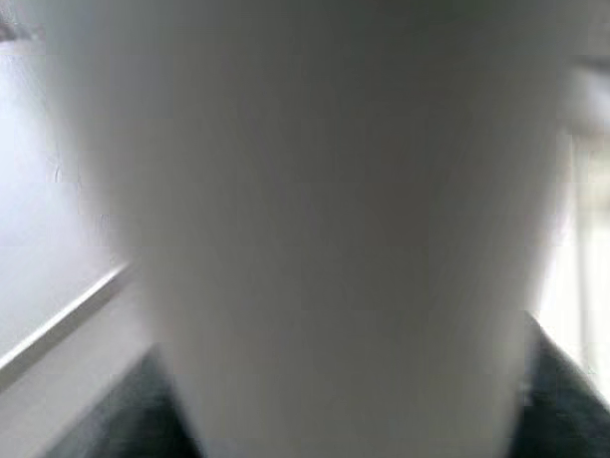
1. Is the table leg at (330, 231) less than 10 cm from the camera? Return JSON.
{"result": true}
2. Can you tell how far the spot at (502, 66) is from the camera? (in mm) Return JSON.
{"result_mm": 42}
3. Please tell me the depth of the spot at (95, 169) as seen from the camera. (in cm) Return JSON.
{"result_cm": 10.5}
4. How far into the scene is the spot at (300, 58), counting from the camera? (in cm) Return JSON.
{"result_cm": 4.5}
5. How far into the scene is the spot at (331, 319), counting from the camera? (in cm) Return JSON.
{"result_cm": 5.7}
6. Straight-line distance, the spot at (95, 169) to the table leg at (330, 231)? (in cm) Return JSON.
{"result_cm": 8.1}
